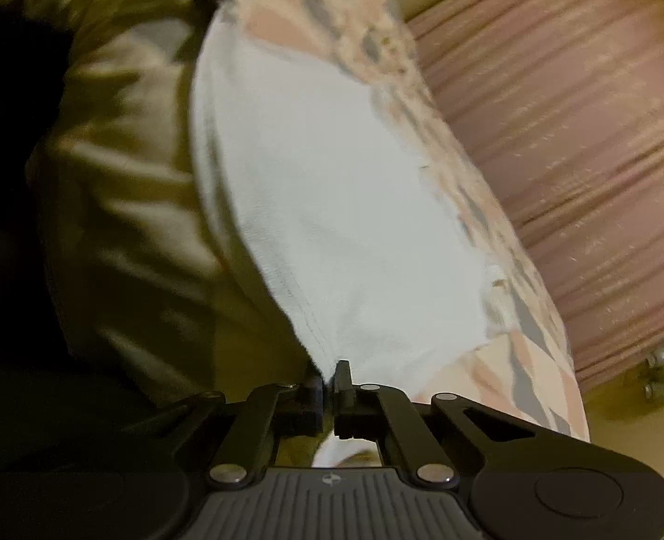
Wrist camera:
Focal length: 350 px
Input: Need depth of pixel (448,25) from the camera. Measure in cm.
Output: Approx. 172.6 cm
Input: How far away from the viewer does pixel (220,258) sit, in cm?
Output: Approx. 15.3 cm
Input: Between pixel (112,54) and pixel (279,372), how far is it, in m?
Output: Approx. 0.232 m
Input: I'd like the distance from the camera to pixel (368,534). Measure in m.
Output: Approx. 0.041 m
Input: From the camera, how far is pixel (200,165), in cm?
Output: Approx. 16.1 cm
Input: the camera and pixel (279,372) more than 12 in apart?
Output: Nope
